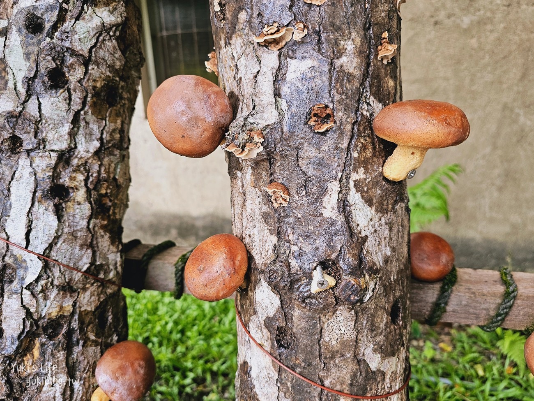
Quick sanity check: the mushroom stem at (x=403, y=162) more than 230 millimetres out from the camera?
Yep
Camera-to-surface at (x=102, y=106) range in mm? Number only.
611
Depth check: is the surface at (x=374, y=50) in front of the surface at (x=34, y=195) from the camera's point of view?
Yep
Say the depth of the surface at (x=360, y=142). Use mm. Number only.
477
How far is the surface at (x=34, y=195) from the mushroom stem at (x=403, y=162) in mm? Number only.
396
